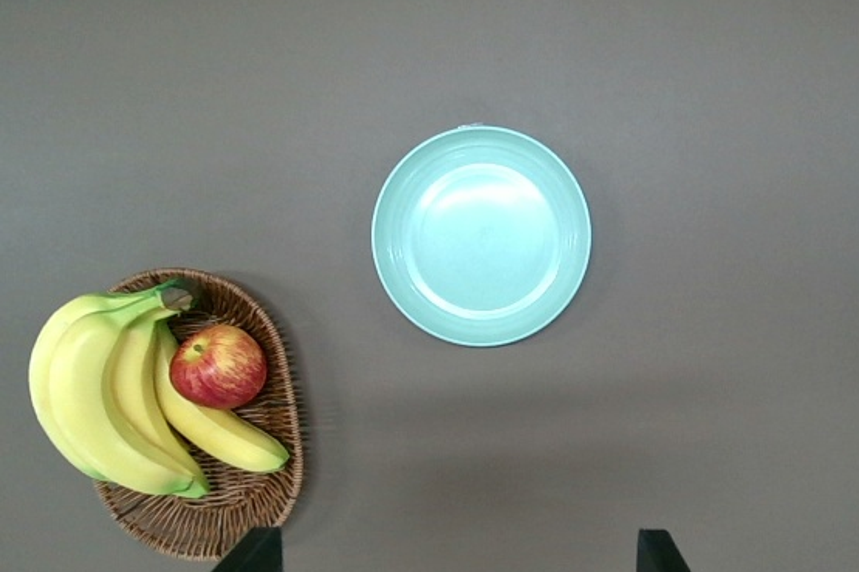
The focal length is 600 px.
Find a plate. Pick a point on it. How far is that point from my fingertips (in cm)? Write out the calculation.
Where the fingertips would meet: at (462, 540), depth ~ 16.4 cm
Plate: at (480, 223), depth ~ 55.9 cm
Forward = object depth - fingertip depth = 55.9 - 16.4 = 39.5 cm
Right of the fingertips ~ -0.8 cm
Down from the fingertips ~ -14.7 cm
Straight-line distance = sqrt(forward**2 + right**2 + down**2) = sqrt(39.5**2 + (-0.8)**2 + (-14.7)**2) = 42.2 cm
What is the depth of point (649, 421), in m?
0.57
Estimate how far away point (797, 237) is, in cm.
55.4
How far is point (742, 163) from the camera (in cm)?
55.0
